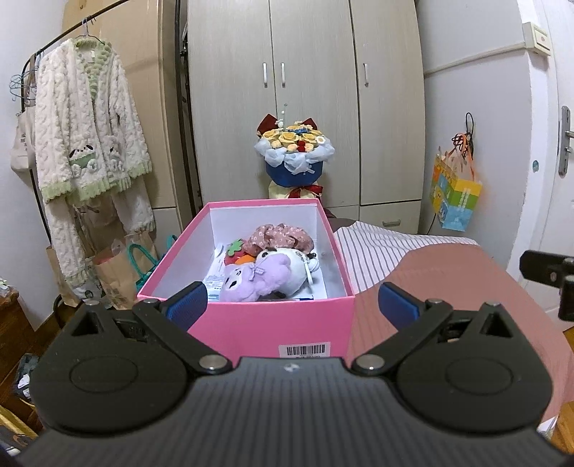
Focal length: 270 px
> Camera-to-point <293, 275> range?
0.356 meters
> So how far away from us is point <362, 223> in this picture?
0.670 meters
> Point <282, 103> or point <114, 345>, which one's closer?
Point <114, 345>
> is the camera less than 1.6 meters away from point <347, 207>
Yes
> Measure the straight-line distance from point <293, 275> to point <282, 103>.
0.844 meters
